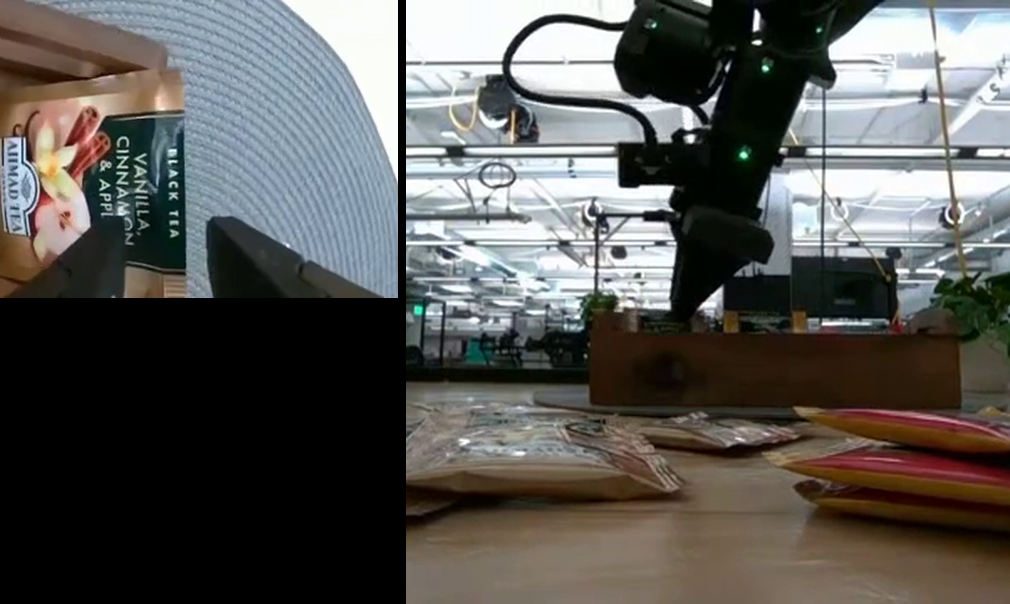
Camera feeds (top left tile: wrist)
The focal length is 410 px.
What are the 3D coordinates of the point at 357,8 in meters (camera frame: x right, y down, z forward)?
(0.087, -0.079, 0.247)

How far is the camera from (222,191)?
19.8 cm

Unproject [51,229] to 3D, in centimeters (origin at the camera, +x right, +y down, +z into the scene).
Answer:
(-4.3, 2.4, 11.4)

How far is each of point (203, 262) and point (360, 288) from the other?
128 millimetres

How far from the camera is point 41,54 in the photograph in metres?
0.100

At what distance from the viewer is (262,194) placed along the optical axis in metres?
0.212

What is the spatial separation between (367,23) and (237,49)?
0.312 ft

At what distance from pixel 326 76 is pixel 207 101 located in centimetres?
7.8

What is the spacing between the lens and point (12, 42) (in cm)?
9.5

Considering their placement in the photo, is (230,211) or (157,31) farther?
(230,211)

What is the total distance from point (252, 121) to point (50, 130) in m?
0.117

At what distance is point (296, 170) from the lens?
224 millimetres

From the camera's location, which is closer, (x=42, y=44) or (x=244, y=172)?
(x=42, y=44)

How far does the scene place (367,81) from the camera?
0.253 m

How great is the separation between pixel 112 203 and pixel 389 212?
211mm

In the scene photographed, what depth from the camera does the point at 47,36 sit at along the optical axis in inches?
3.57

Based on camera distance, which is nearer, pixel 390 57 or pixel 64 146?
pixel 64 146

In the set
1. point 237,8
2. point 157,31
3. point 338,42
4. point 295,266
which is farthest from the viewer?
point 338,42

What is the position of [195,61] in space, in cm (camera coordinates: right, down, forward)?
(-0.3, -4.0, 18.8)

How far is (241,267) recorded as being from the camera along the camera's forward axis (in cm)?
8.4

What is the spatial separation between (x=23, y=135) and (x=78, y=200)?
1.09 inches

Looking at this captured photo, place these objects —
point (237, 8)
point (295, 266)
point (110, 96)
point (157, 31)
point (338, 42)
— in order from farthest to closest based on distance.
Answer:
point (338, 42), point (237, 8), point (157, 31), point (110, 96), point (295, 266)

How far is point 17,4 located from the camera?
8.7cm
